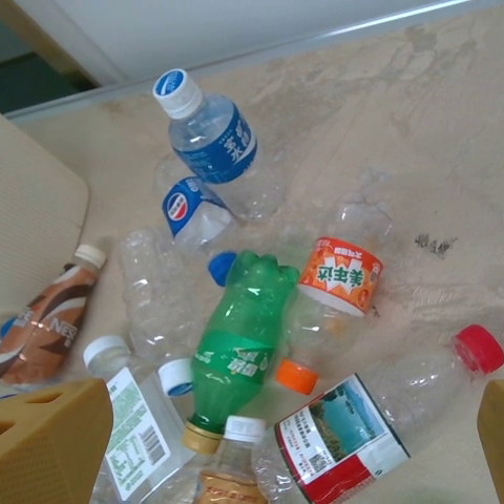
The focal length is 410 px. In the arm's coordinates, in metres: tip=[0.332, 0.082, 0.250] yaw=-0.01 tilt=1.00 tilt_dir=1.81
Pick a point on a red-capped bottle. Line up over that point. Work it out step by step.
Red-capped bottle: pixel (399, 404)
Where the gripper would land: (419, 444)
Error right in the image ≈ -0.004 m
Error up in the image ≈ 0.021 m
Image right, in the arm's axes = (cos(yaw), sin(yaw)) = (cos(-0.01), sin(-0.01)) = (1.000, -0.010)
Image up, in the arm's axes = (-sin(yaw), cos(yaw)) = (0.010, 1.000)
Move = error right · image right + error up · image up = -0.004 · (1.000, -0.010) + 0.021 · (0.010, 1.000) = (-0.004, 0.021) m
Target = tip + move = (0.332, 0.082) + (-0.004, 0.021) = (0.328, 0.103) m
Distance to move = √((-0.004)² + 0.021²) = 0.021 m
Already lined up (within 0.02 m)? 0.021 ≥ 0.02, so no
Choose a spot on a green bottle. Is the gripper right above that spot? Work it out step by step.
Green bottle: pixel (236, 347)
Where the gripper would land: (419, 444)
Error right in the image ≈ -0.119 m
Error up in the image ≈ 0.067 m
Image right, in the arm's axes = (cos(yaw), sin(yaw)) = (cos(-0.01), sin(-0.01)) = (1.000, -0.010)
Image up, in the arm's axes = (-sin(yaw), cos(yaw)) = (0.010, 1.000)
Move = error right · image right + error up · image up = -0.119 · (1.000, -0.010) + 0.067 · (0.010, 1.000) = (-0.118, 0.068) m
Target = tip + move = (0.332, 0.082) + (-0.118, 0.068) = (0.214, 0.150) m
Distance to move = √((-0.118)² + 0.068²) = 0.136 m
Lined up (within 0.02 m)? 0.136 ≥ 0.02, so no
